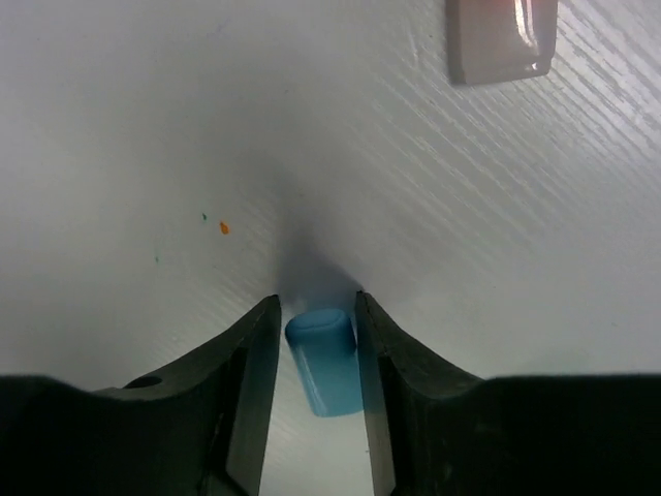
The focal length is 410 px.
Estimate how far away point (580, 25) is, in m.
0.110
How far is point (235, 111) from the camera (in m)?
0.127
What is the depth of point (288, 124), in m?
0.127
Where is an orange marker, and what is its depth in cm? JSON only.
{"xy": [502, 41], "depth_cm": 10.5}
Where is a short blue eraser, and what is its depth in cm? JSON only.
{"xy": [325, 362], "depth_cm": 14.0}
